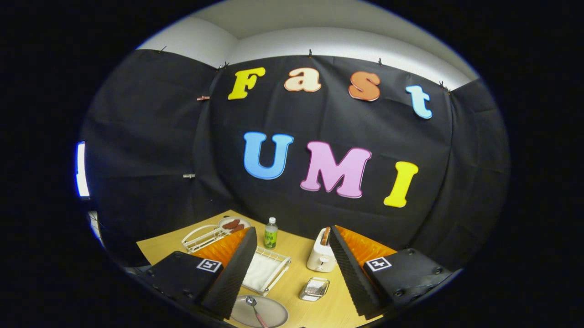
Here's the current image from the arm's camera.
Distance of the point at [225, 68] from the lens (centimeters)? It's roughly 90.9 centimeters from the lens.
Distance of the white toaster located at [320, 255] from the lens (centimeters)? It's roughly 45.1 centimeters from the lens.
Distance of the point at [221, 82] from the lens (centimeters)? It's roughly 92.5 centimeters from the lens.
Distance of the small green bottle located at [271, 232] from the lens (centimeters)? It's roughly 58.3 centimeters from the lens.
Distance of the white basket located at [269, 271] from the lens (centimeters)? It's roughly 45.0 centimeters from the lens.
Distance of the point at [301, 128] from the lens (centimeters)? It's roughly 79.7 centimeters from the lens.
